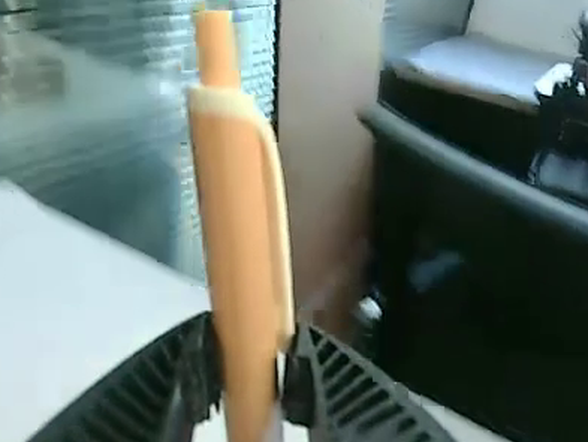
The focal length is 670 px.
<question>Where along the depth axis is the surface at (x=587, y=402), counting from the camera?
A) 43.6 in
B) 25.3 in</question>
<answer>B)</answer>
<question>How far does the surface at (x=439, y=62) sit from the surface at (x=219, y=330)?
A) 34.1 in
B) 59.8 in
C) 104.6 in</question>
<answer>B)</answer>
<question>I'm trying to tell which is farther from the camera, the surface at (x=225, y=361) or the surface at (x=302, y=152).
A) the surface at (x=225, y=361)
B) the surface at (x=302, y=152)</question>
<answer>B)</answer>
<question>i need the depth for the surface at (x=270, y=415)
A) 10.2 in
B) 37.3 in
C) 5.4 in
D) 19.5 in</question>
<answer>C)</answer>
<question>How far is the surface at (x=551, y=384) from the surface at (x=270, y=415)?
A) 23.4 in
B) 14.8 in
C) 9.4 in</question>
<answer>A)</answer>
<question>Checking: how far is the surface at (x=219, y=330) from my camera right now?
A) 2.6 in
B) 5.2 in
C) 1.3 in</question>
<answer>B)</answer>
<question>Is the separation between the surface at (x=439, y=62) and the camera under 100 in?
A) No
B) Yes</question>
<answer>B)</answer>
